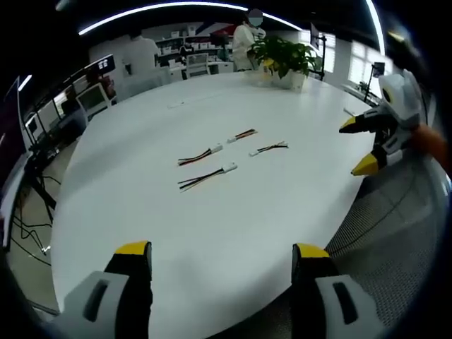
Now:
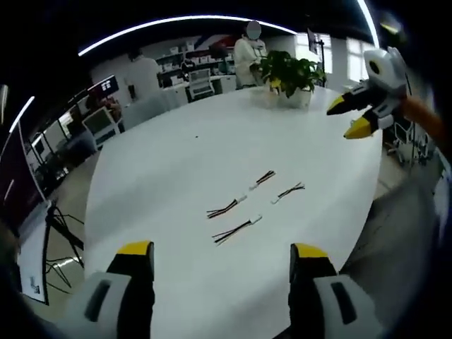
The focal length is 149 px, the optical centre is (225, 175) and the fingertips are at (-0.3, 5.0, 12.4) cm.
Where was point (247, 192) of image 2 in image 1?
[224, 144]
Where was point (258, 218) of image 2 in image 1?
[232, 167]
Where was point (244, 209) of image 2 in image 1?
[218, 158]
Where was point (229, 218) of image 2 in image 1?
[200, 165]
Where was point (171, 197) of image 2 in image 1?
[147, 149]
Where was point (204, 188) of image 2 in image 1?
[180, 140]
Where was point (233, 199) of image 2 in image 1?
[207, 149]
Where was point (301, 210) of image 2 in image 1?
[283, 165]
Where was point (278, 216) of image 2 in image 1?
[256, 168]
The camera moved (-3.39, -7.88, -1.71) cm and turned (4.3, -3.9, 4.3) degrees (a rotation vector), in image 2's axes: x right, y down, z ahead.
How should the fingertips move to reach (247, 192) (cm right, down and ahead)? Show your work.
Same point in image 1: (224, 144)
Lens distortion: small
Without the rotation = (224, 144) rotated by (-4.3, 3.9, -4.3) degrees = (232, 155)
Parallax in y = 155 - 192 = -37 px
Pixels from centre = 155 - 175 = -20 px
Depth = (focal length × move down - pixels from centre × move ahead) / parallax = (149 × (-7.88) - (-20) × (-1.71)) / (-37) = (-1174.12 - 34.2) / (-37) = -1208.32 / (-37) = 32.7 cm
Right of the camera ≈ 5.0 cm
Down from the camera ≈ 3.8 cm
Offset = (right, down, depth) - fingertips = (5.0, 3.8, 32.7) - (-0.3, 5.0, 12.4) = (5.3, -1.2, 20.3) cm
Would the fingertips close on that exact spot? no
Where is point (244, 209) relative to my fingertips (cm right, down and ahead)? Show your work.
Same point in image 1: (218, 158)
Lens distortion: small
Without the rotation = (218, 158) rotated by (-4.3, 3.9, -4.3) degrees = (227, 169)
Parallax in y = 169 - 209 = -40 px
Pixels from centre = 169 - 175 = -6 px
Depth = (focal length × move down - pixels from centre × move ahead) / parallax = (149 × (-7.88) - (-6) × (-1.71)) / (-40) = (-1174.12 - 10.26) / (-40) = -1184.38 / (-40) = 29.6 cm
Right of the camera ≈ 3.8 cm
Down from the camera ≈ 6.9 cm
Offset = (right, down, depth) - fingertips = (3.8, 6.9, 29.6) - (-0.3, 5.0, 12.4) = (4.1, 1.9, 17.2) cm
Would the fingertips close on that exact spot? no
